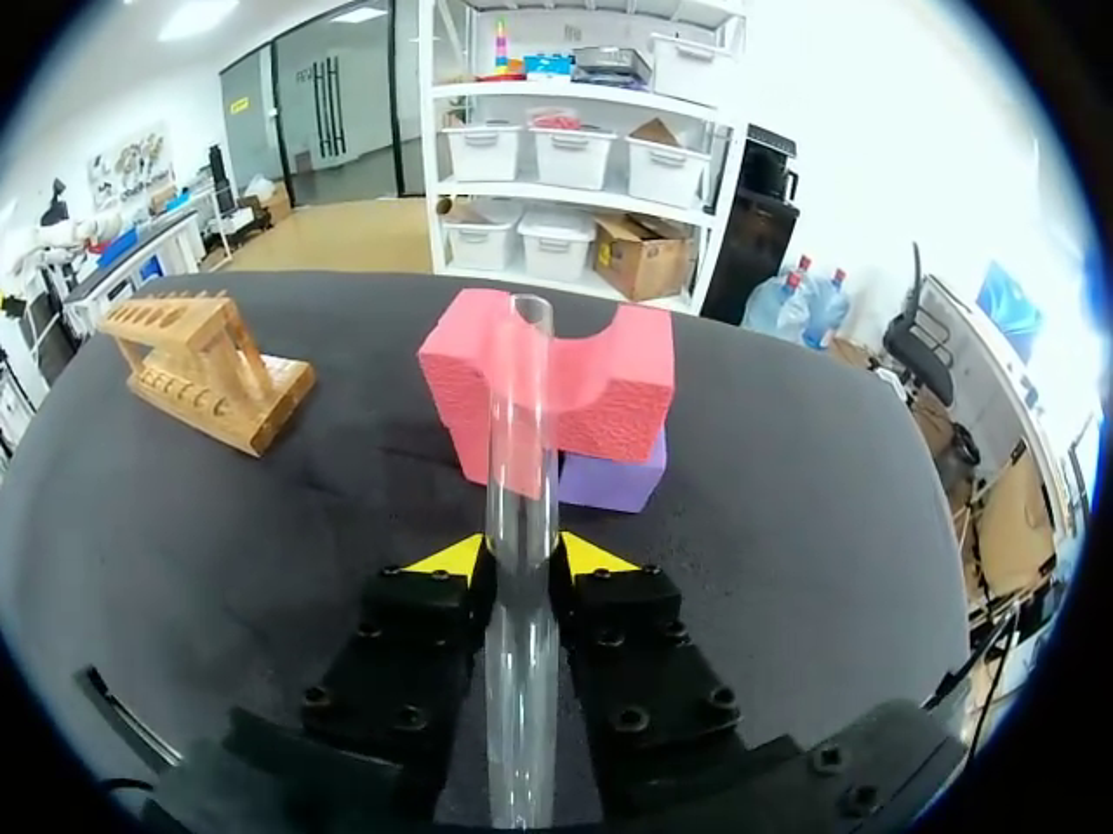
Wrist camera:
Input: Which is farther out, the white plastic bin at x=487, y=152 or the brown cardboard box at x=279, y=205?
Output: the brown cardboard box
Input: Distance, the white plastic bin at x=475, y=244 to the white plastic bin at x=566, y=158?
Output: 0.533 m
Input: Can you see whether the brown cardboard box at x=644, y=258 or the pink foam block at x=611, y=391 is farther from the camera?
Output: the brown cardboard box
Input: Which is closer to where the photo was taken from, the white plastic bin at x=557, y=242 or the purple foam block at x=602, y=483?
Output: the purple foam block
